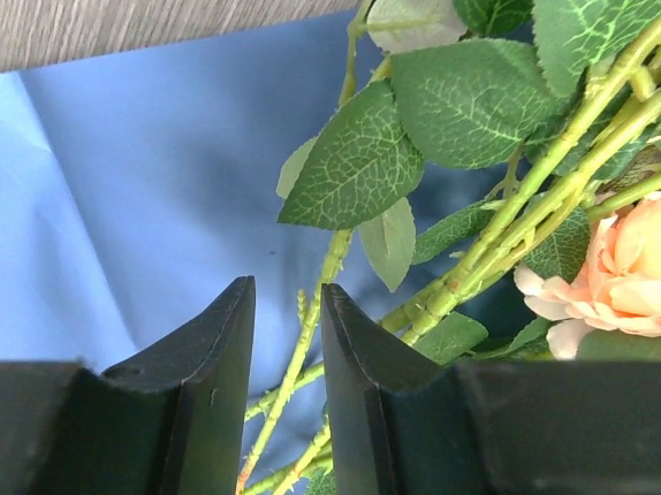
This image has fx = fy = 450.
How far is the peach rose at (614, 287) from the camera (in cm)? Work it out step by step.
Physical size ≈ 2.5 cm
Endpoints: (590, 242), (639, 334)
Size in pixels = √((639 − 590)² + (334 − 242)²) = 104 px
Distance from the camera = focal length × physical size / size in pixels = 450 × 2.5 / 104 = 10.8 cm
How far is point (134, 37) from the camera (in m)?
0.158
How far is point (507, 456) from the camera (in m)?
0.031
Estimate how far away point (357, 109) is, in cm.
9.4
